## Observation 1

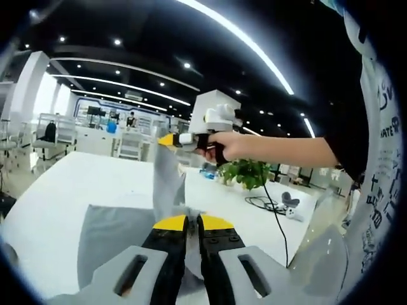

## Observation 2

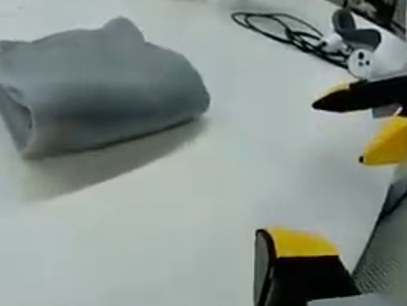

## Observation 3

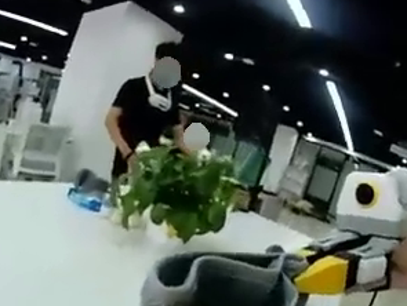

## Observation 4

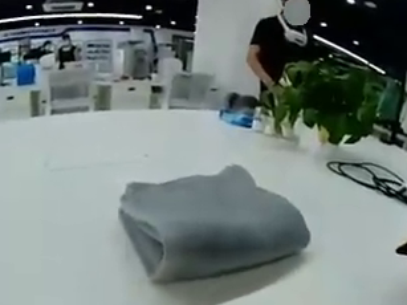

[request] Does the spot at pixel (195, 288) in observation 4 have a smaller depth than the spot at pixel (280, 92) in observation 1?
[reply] Yep.
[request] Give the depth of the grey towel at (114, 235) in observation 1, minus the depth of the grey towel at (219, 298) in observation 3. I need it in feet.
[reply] 0.4
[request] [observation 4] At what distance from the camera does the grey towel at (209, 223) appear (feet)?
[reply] 0.8
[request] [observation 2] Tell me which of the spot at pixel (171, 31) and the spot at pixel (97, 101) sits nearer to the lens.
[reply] spot at pixel (97, 101)
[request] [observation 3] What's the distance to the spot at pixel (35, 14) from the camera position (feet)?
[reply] 13.4
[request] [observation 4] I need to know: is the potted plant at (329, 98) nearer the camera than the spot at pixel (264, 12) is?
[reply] Yep.
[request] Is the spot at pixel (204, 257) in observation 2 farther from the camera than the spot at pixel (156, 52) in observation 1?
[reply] Nope.
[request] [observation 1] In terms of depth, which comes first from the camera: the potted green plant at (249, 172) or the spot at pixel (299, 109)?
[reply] potted green plant at (249, 172)
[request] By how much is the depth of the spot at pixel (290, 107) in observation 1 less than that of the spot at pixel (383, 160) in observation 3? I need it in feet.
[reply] 7.6
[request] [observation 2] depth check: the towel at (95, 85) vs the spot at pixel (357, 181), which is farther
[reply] spot at pixel (357, 181)
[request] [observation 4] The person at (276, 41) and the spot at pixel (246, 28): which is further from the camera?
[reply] spot at pixel (246, 28)
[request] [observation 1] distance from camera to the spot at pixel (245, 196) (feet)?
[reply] 2.8
